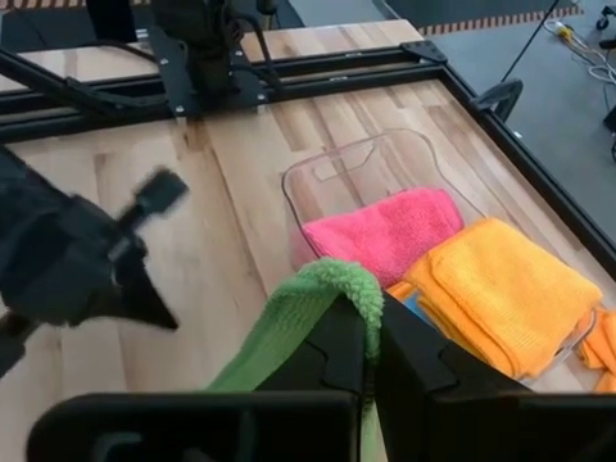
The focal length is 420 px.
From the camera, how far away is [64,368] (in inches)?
14.41

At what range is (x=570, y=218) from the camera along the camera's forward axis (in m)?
0.518

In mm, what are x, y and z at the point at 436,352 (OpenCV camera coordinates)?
(22, 21, 70)

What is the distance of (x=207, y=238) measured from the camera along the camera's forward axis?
458mm

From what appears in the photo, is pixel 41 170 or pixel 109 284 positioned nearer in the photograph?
pixel 109 284

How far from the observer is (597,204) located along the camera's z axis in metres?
1.853

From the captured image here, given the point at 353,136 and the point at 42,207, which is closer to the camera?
the point at 42,207

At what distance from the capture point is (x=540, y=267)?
0.295 metres

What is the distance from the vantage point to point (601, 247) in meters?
0.487

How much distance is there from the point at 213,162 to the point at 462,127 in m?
0.368

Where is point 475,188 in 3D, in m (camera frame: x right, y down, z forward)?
(0.223, -0.057, 0.544)

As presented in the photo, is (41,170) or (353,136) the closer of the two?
(41,170)

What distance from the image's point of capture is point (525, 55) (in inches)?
101.68

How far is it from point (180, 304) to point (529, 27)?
325.8 centimetres

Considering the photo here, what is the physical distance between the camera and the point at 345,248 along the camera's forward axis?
0.386 m

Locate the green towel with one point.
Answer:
[336, 289]

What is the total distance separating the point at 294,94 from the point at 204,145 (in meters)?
0.159

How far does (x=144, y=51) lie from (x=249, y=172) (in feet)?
0.925

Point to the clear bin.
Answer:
(347, 162)
